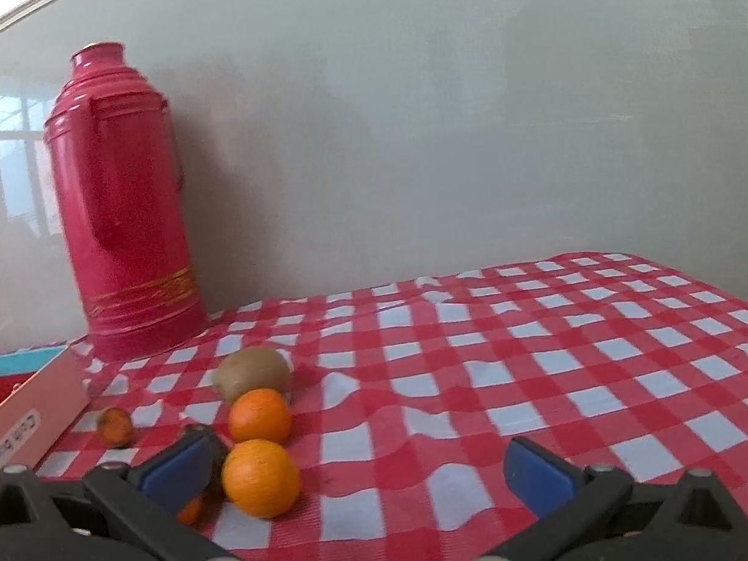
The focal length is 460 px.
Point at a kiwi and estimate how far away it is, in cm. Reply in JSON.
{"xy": [243, 371], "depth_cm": 30.3}
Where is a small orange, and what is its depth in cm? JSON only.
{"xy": [260, 476], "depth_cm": 20.0}
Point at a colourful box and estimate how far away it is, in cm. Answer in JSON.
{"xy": [13, 404], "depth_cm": 25.5}
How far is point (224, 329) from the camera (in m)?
0.497
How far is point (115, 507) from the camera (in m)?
0.069
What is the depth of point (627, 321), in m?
0.358
